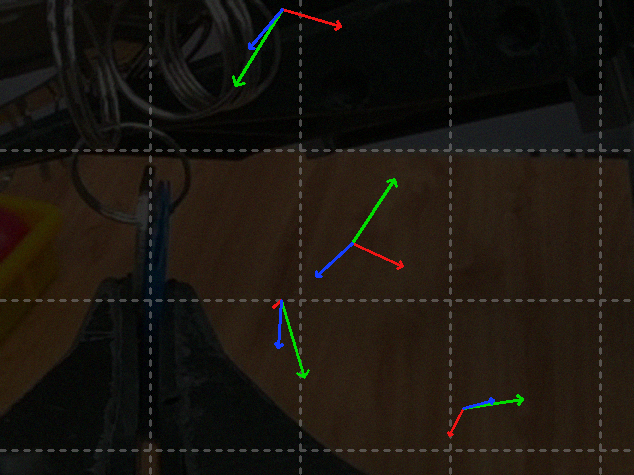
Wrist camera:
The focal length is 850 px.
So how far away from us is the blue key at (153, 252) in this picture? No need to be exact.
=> 13 cm
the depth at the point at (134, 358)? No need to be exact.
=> 11 cm
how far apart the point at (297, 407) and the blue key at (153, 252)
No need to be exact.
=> 46 cm
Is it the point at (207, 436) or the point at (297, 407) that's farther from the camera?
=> the point at (297, 407)
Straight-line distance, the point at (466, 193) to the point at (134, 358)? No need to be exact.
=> 66 cm
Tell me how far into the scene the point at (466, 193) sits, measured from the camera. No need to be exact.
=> 75 cm
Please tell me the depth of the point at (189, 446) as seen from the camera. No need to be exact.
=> 8 cm
